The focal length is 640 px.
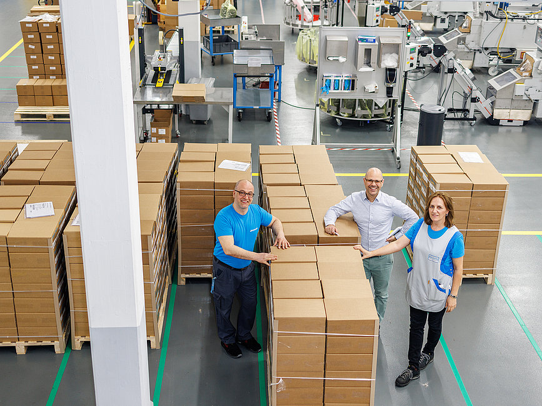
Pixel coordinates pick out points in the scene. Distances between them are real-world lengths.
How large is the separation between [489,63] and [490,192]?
419 inches

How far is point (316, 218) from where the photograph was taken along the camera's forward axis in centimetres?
671

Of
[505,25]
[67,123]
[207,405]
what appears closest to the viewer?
[207,405]

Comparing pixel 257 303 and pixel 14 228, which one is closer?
pixel 14 228

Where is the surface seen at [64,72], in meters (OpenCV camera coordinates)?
(-4.41, -2.78, 13.62)

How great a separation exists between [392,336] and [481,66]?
12.2 metres

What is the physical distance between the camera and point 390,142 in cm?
1237

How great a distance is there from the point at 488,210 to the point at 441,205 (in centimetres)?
252

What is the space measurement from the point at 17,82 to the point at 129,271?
12.0 m

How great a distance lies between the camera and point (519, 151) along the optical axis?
39.4 ft

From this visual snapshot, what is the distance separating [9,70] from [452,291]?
1417 cm

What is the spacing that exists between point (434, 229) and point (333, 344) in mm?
1329

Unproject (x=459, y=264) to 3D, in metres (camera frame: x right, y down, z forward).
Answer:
(1.63, 0.53, 5.46)

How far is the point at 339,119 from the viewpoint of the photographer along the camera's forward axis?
43.8 ft

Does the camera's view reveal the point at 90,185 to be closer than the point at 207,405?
Yes

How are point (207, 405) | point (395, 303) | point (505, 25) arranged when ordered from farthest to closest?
point (505, 25) > point (395, 303) > point (207, 405)

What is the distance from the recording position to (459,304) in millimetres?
7470

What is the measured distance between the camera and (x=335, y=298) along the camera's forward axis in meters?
5.32

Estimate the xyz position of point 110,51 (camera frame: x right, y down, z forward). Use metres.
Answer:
(-1.05, -0.99, 4.16)

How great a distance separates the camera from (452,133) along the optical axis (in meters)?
12.8

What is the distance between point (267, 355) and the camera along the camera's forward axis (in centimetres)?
631

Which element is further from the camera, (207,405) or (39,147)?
(39,147)

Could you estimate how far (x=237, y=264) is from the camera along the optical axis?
614 centimetres
